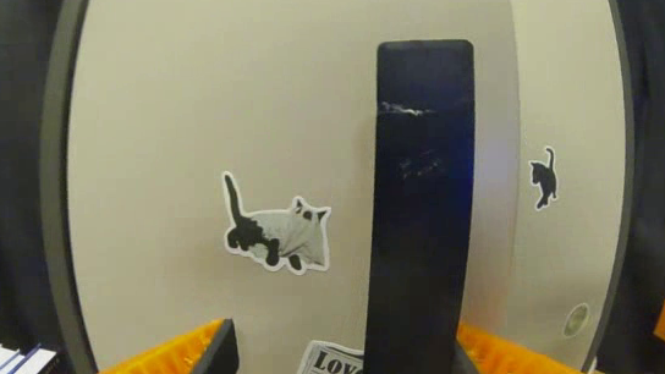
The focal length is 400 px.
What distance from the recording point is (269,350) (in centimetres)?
16.0

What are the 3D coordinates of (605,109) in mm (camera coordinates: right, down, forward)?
(283, -84, 325)

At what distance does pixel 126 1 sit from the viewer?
0.547 feet

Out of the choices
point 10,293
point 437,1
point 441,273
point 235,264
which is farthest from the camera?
point 10,293

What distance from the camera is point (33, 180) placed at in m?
0.511

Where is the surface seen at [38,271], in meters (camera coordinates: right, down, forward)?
(-0.510, 0.183, 0.528)

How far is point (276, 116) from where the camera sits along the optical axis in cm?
15.1

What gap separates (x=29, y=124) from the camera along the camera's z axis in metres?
0.494

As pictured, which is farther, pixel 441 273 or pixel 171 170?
pixel 171 170

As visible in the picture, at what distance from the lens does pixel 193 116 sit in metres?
0.160

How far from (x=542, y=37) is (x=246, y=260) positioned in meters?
0.328

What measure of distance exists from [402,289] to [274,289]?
6.2cm

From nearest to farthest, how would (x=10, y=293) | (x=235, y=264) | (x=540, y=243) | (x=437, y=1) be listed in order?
(x=437, y=1) < (x=235, y=264) < (x=540, y=243) < (x=10, y=293)

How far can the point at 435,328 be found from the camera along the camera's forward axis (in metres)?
0.114

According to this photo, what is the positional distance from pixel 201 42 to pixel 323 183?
9.1 centimetres

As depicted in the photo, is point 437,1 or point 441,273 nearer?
point 441,273

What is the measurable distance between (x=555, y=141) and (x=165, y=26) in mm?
322

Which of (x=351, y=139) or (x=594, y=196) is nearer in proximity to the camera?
(x=351, y=139)

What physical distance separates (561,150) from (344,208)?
0.266 m

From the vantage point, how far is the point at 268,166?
154 mm

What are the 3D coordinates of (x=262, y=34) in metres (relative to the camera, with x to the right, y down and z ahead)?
(-0.030, -0.072, 0.150)

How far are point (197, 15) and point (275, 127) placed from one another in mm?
75

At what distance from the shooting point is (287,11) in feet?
0.482
